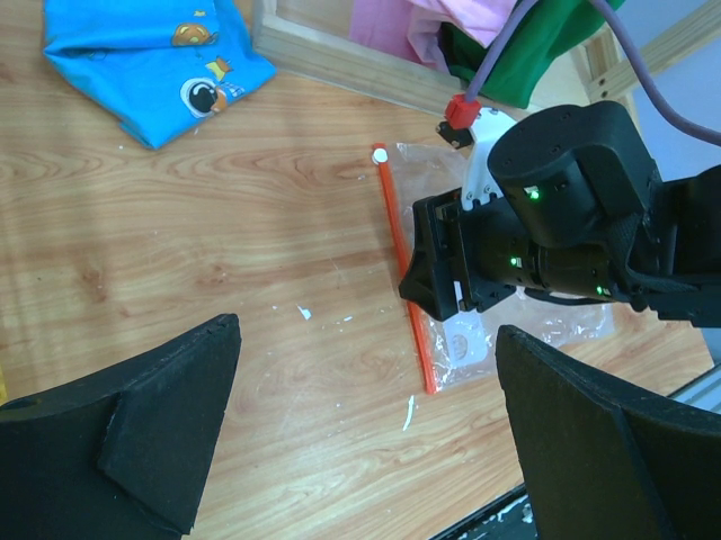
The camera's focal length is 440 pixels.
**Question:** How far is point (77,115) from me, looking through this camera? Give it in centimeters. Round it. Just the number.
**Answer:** 35

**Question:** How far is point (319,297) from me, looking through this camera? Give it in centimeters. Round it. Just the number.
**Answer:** 41

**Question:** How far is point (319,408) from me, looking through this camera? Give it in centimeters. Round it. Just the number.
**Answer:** 38

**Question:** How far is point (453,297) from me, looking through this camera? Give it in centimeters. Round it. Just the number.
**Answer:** 36

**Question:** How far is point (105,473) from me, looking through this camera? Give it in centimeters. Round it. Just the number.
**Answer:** 7

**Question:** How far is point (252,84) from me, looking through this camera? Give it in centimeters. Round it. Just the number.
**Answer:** 42

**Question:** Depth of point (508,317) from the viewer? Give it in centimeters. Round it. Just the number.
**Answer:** 50

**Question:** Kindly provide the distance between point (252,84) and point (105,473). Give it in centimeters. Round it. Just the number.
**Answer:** 41

